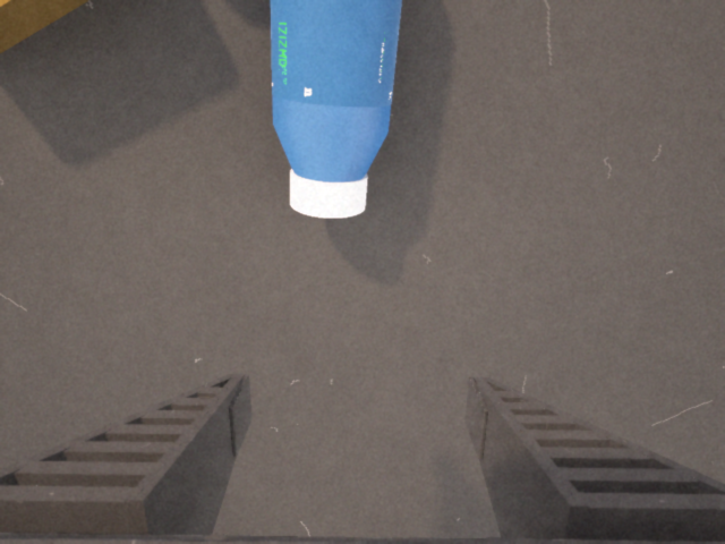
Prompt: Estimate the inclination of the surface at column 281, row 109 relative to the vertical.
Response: About 38 deg

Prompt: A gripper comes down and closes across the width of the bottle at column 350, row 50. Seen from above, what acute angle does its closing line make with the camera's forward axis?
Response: About 86 deg

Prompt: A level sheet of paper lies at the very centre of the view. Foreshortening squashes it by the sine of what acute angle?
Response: About 62 deg

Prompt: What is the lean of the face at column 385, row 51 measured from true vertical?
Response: About 36 deg

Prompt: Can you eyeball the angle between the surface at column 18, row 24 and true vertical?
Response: About 0 deg

